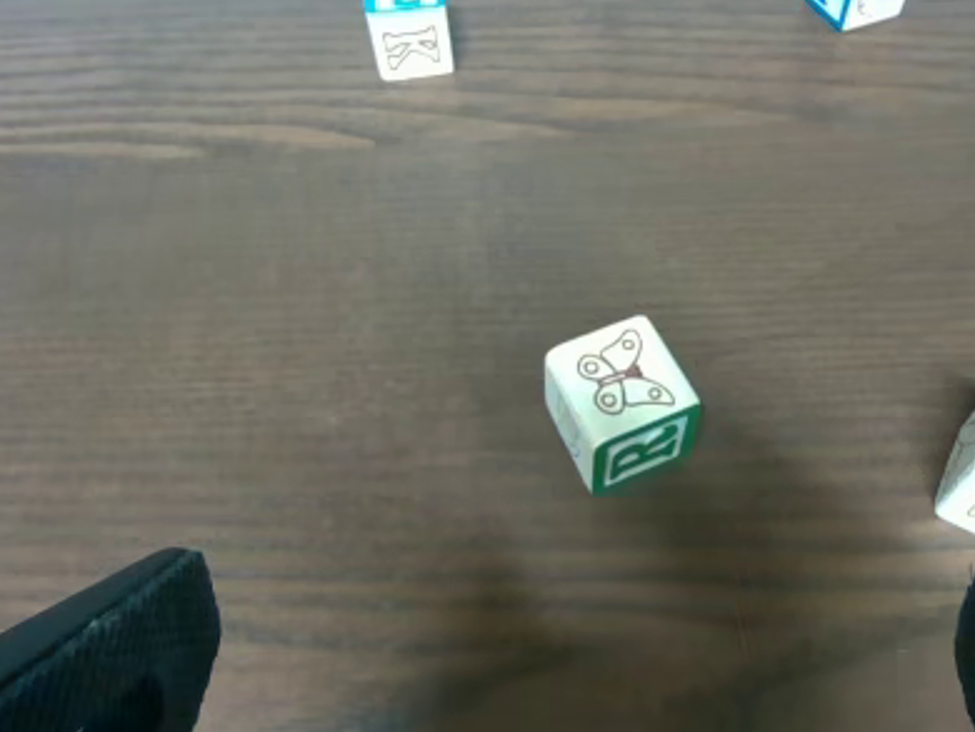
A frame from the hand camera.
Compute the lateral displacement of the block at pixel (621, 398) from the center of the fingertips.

It's 1.1 cm to the right.

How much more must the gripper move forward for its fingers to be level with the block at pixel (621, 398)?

Approximately 9.9 cm.

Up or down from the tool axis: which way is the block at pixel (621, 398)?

It's down in the gripper's frame.

